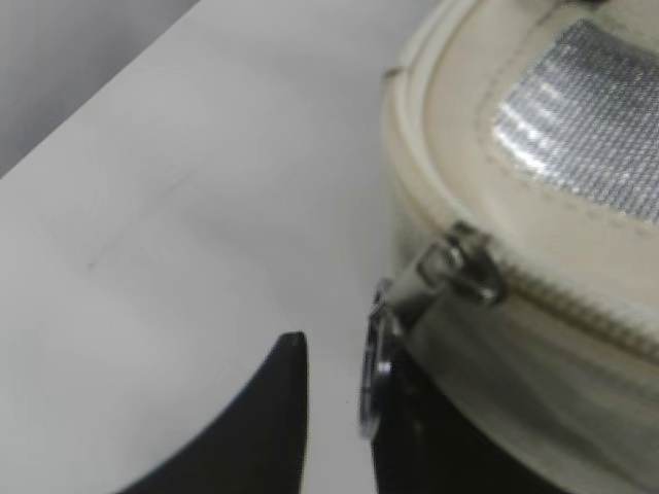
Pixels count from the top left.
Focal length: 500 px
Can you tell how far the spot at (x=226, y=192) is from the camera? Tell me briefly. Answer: Around 256 mm.
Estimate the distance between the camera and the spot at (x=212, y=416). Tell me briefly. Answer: Roughly 203 mm.
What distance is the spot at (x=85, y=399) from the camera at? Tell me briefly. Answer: About 212 mm from the camera.
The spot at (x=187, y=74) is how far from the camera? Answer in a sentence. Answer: I'd estimate 304 mm.
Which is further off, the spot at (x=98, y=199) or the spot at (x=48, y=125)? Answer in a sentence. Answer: I think the spot at (x=48, y=125).
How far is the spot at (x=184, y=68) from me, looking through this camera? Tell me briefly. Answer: 307 mm or so.
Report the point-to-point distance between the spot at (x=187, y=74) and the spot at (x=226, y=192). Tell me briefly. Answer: Estimated: 94 mm.
